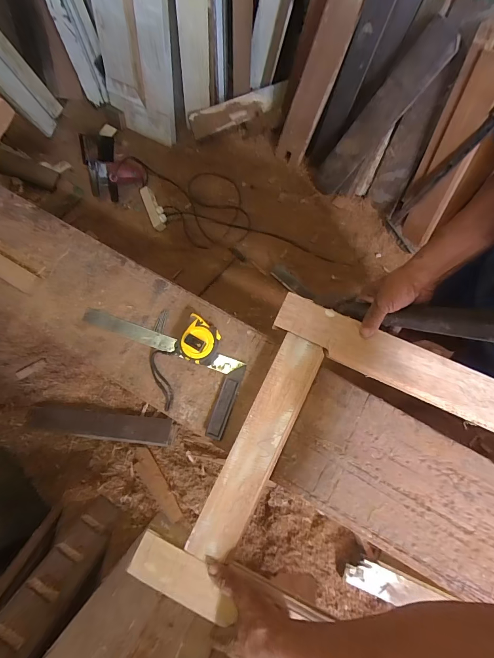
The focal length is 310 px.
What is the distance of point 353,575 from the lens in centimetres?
85.9

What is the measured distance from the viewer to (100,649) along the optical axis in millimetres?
594

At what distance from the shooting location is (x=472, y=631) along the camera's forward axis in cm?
28.1

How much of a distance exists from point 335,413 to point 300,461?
0.10m

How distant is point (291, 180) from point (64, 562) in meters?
1.48

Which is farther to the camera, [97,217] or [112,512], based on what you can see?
[97,217]

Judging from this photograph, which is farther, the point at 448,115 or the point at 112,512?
the point at 448,115

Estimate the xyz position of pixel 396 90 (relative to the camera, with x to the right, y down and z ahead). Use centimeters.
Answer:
(49.9, -79.5, 104.4)

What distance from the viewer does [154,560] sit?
1.478ft

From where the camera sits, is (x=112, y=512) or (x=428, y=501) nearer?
(x=428, y=501)

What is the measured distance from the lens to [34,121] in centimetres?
135.9

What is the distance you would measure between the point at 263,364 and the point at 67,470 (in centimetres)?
87.9

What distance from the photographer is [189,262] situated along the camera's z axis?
1.31 m

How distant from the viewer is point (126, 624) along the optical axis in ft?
2.12

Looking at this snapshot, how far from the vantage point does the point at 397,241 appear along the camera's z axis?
1.28 metres

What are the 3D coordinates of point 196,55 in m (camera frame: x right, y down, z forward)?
(-0.193, -1.035, 1.186)

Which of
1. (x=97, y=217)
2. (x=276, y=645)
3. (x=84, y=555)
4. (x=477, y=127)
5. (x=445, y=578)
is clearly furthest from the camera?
(x=97, y=217)

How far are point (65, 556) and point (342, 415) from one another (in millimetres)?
699

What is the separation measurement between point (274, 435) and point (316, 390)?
0.343 feet

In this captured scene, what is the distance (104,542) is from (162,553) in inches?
17.26

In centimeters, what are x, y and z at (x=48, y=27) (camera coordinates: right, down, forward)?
(-77.0, -117.5, 121.8)

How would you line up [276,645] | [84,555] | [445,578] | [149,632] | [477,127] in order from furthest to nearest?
[477,127] > [84,555] > [149,632] > [445,578] > [276,645]

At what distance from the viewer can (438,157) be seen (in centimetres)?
107.1
